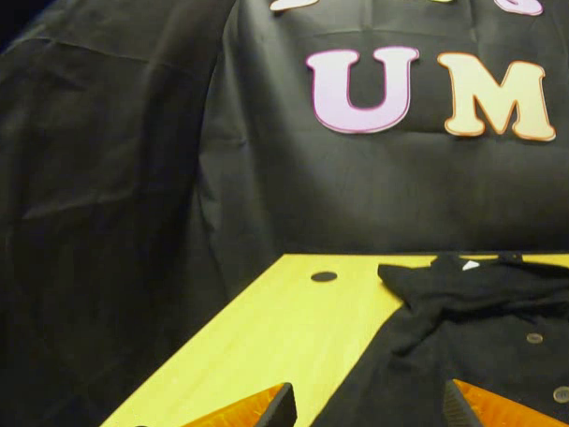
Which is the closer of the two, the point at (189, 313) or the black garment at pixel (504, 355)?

the black garment at pixel (504, 355)

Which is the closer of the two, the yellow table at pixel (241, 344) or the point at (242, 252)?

the yellow table at pixel (241, 344)

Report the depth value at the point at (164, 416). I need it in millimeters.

around 211 mm

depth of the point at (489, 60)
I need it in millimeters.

around 575 mm

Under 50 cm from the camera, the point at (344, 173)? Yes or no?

no

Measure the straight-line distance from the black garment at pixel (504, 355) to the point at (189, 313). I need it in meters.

around 0.73 m

